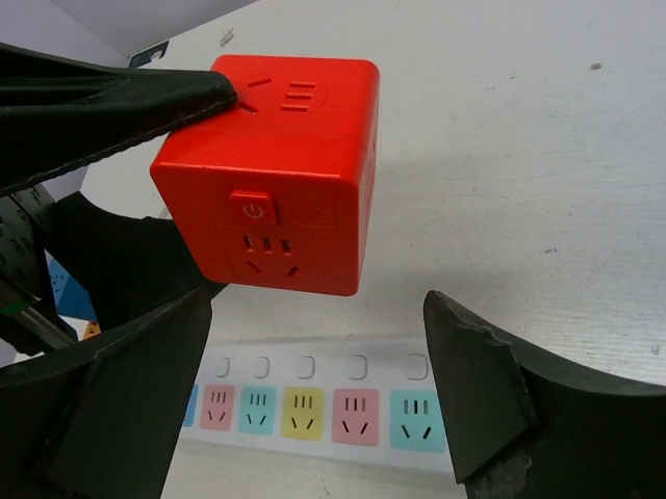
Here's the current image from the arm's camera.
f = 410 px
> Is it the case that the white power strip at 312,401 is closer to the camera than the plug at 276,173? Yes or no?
no
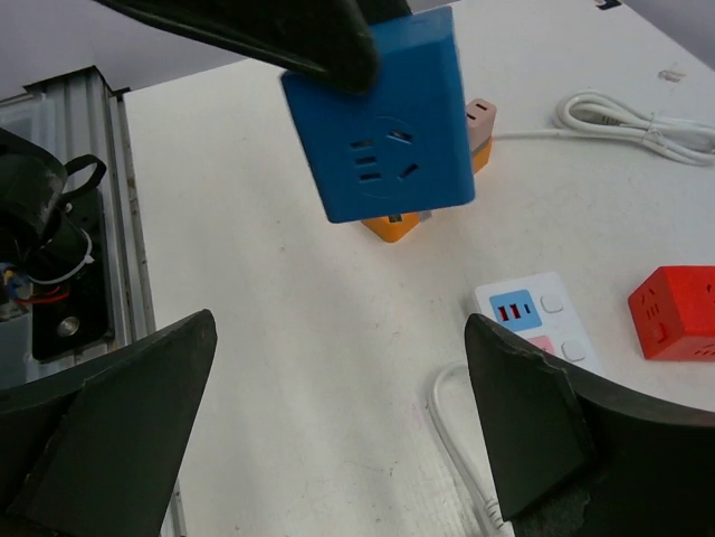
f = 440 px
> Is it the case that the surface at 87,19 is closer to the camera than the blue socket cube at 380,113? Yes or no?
no
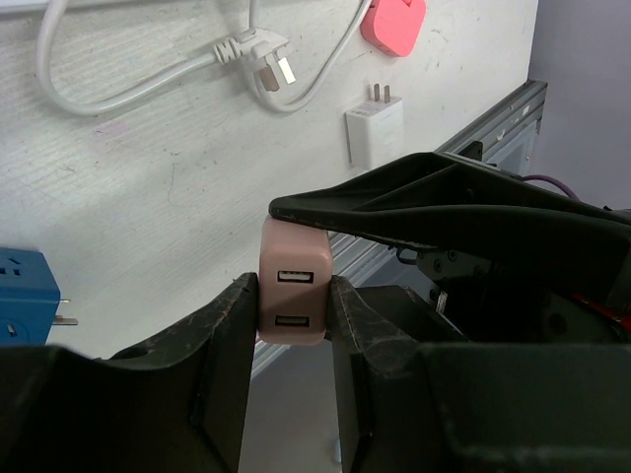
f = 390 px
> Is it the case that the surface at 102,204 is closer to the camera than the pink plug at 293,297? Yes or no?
no
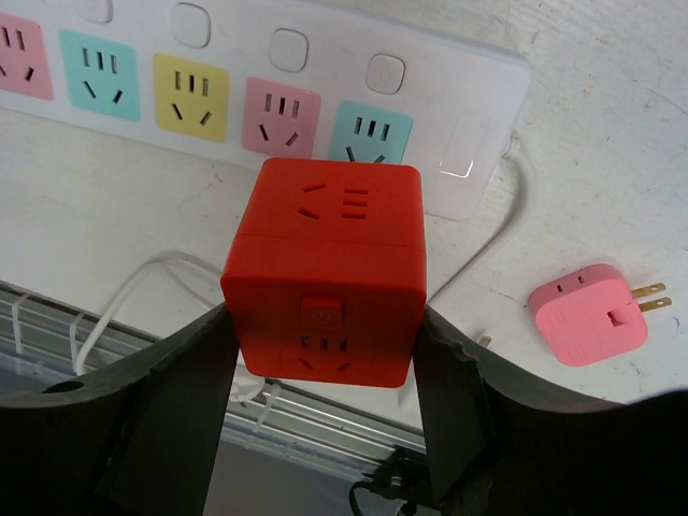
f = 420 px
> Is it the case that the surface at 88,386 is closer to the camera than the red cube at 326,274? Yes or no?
yes
